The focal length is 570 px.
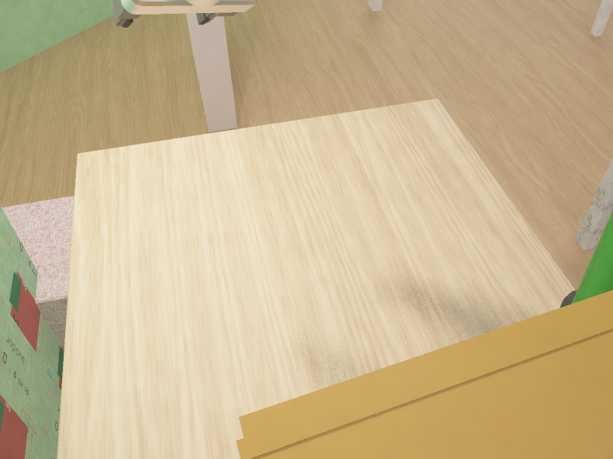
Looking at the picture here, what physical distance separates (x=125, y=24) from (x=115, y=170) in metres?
0.48

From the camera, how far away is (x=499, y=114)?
256.8 centimetres

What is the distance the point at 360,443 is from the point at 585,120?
267.6 centimetres

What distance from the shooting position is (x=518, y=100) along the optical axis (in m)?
2.64

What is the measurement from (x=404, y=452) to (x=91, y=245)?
77.3 centimetres

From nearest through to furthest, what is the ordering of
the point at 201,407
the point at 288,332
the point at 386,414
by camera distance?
the point at 386,414 → the point at 201,407 → the point at 288,332

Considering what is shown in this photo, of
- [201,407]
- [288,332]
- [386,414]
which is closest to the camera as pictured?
[386,414]

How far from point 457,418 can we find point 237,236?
69.8 cm

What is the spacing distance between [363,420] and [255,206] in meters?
0.74

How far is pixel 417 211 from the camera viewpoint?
0.93 metres

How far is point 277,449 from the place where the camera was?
212mm

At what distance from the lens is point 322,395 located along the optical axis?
22.7 cm

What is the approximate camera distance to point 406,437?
215 millimetres

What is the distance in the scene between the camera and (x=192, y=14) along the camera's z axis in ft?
6.94

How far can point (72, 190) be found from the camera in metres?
2.25

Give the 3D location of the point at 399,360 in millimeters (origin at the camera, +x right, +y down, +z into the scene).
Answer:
(121, 171, 737)

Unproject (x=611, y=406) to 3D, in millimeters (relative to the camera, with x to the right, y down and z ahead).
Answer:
(120, 70, 222)

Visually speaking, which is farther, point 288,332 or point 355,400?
point 288,332

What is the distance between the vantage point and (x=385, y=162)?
1.02 m

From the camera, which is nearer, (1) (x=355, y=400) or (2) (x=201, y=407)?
(1) (x=355, y=400)

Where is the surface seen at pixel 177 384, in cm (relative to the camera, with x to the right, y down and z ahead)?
(-16.4, 19.7, 71.8)

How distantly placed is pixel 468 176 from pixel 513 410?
2.649ft
